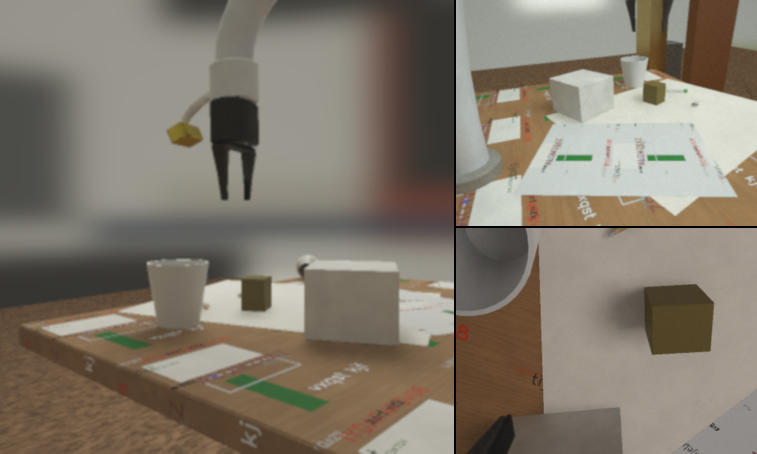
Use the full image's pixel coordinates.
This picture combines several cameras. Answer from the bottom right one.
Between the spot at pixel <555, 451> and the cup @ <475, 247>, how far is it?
Roughly 172 millimetres.
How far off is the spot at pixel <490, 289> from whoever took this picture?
Roughly 205 millimetres.
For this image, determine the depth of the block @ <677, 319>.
Roughly 219 millimetres.
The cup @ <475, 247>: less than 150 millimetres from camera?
No.
